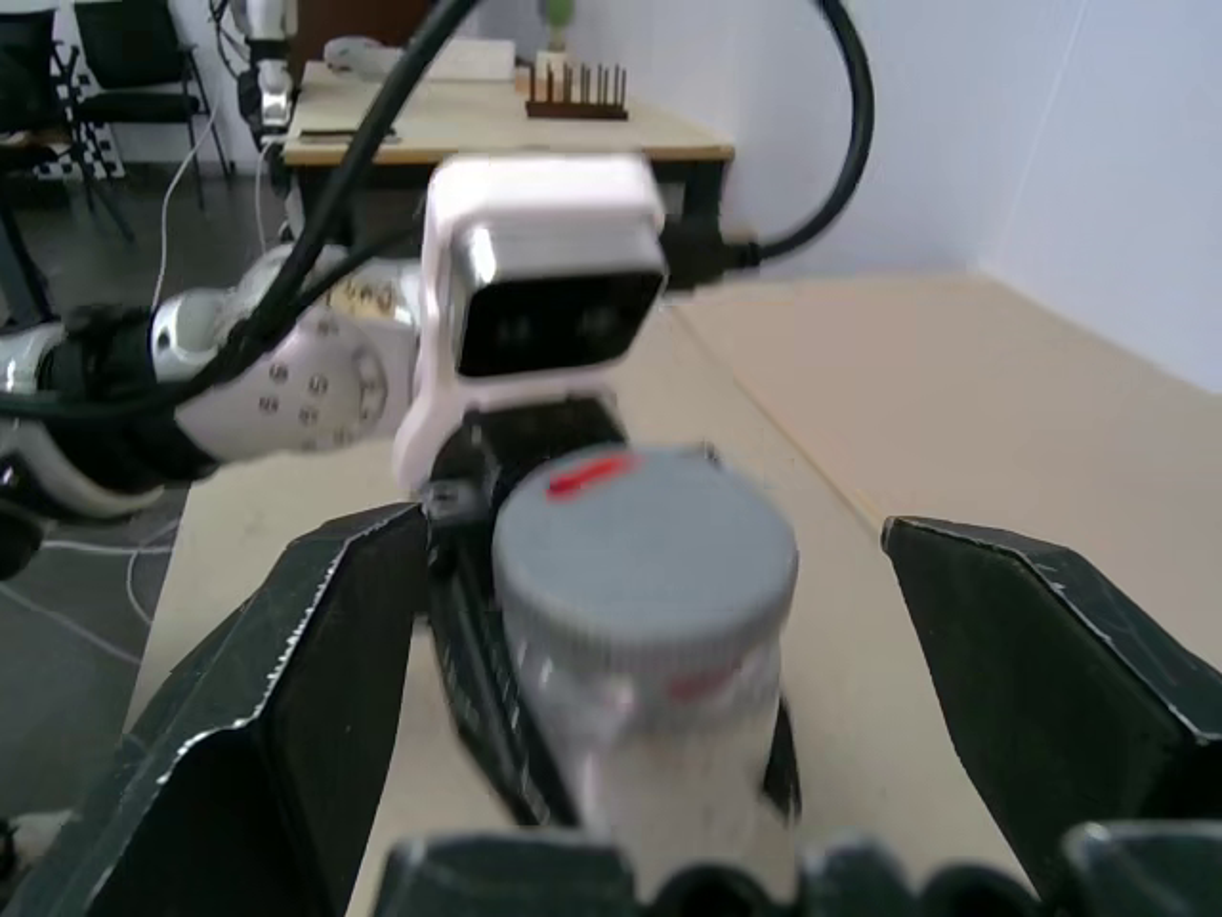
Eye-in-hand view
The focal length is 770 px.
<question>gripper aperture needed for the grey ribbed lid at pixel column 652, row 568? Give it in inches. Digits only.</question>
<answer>1.8</answer>
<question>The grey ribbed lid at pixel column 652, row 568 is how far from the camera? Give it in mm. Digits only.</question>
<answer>112</answer>
